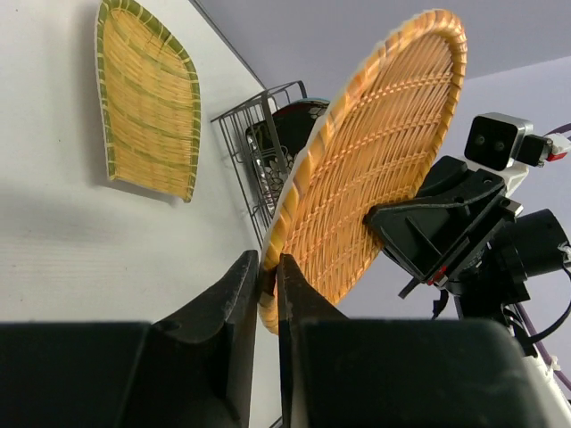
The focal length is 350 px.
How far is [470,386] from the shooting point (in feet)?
0.10

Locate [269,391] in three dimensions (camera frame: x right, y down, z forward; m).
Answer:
(-0.021, 0.305, 0.613)

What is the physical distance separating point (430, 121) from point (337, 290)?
0.12m

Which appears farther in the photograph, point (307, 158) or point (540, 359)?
point (540, 359)

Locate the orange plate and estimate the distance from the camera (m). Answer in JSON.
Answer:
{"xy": [375, 152], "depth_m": 0.192}

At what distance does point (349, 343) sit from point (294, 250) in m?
0.13

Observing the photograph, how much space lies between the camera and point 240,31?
67.8 centimetres

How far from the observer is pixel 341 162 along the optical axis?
0.565 ft

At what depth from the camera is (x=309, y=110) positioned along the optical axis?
1.941 feet

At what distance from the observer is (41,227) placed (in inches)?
11.01

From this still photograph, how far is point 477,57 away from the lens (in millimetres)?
788

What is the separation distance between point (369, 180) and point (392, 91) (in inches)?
2.26

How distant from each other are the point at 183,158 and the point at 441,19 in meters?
0.35

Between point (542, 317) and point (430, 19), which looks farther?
point (542, 317)

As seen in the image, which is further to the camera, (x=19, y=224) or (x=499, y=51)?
(x=499, y=51)

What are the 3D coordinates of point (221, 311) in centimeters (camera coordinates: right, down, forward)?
(-1.4, 2.2, 8.3)

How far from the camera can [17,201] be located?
265 millimetres

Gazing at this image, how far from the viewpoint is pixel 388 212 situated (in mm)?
232
